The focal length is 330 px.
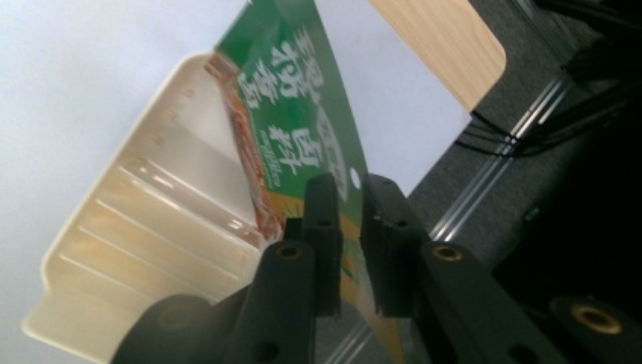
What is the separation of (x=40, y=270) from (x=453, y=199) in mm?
1117

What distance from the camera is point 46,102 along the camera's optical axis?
27.5 cm

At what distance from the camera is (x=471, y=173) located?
1.15m

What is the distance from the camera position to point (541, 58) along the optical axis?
1.11 metres

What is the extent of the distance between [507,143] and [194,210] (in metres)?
1.14

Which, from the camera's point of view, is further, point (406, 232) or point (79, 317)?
point (79, 317)

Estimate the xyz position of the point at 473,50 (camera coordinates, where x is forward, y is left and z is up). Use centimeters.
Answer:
(37.2, -17.3, 14.8)

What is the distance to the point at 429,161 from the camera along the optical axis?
36.4 cm

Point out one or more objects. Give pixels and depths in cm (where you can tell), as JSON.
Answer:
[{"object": "tray", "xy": [53, 314], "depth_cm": 24.1}, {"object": "packet", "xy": [291, 112]}]

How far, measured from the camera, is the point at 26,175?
11.16 inches

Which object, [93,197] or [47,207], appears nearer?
[93,197]

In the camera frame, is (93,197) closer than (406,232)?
No

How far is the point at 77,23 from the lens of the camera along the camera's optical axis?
268mm

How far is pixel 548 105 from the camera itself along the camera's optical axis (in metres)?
1.14

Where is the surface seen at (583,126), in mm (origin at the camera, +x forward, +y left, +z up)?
(1084, -874, 182)

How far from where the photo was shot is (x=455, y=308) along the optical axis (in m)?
0.05

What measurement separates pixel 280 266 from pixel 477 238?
1290 mm

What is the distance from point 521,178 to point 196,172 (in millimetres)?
1217
